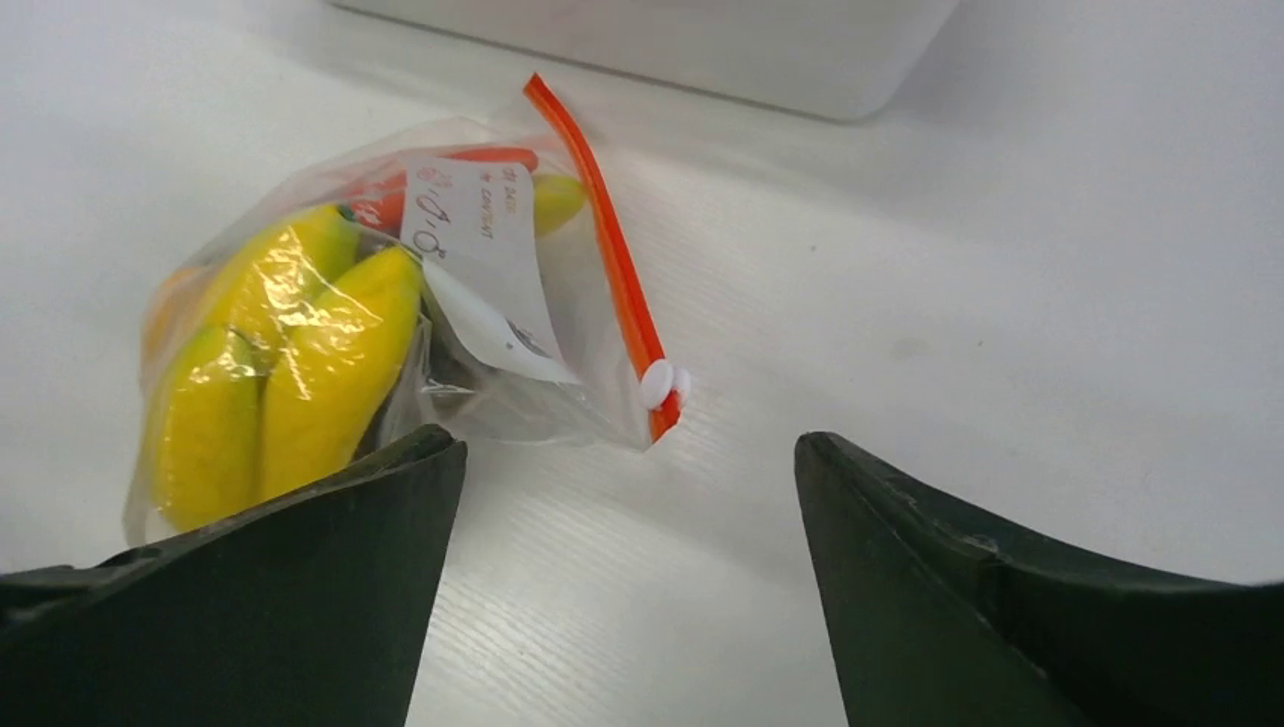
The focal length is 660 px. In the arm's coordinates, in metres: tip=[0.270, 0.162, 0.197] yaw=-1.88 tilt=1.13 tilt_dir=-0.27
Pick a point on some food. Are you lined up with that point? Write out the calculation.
Food: at (332, 379)
Where the gripper would land, going straight down: (657, 491)
Gap right in the picture ~ -0.099 m
Gap up in the picture ~ 0.026 m
Picture right, in the arm's axes = (cos(yaw), sin(yaw)) = (cos(-1.88), sin(-1.88)) = (-0.304, -0.953)
Picture up, in the arm's axes = (-sin(yaw), cos(yaw)) = (0.953, -0.304)
Move = gap right * picture right + gap up * picture up = -0.099 * (-0.304, -0.953) + 0.026 * (0.953, -0.304) = (0.055, 0.086) m
New position = tip + move = (0.270, 0.162) + (0.055, 0.086) = (0.325, 0.248) m
Length of the move = sqrt(0.055**2 + 0.086**2) = 0.102 m
Lined up (within 0.02 m)? 0.102 >= 0.02, so no
